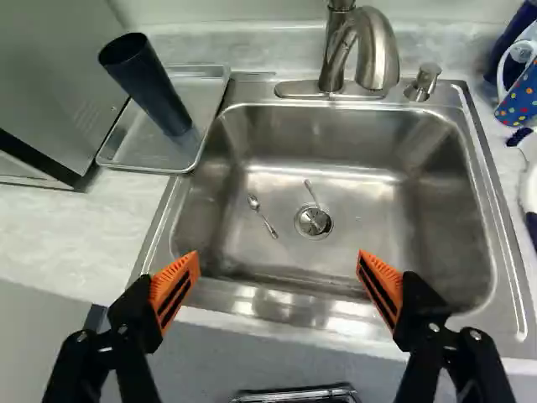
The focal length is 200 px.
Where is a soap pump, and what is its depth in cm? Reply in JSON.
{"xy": [424, 82], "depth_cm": 40.4}
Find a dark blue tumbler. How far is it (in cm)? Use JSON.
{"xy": [144, 82], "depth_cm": 34.2}
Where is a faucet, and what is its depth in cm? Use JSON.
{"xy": [369, 50], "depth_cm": 22.6}
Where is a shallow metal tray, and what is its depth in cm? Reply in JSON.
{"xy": [135, 164], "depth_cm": 43.5}
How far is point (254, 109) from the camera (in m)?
0.493
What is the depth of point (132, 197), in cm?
40.8
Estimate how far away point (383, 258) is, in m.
0.514
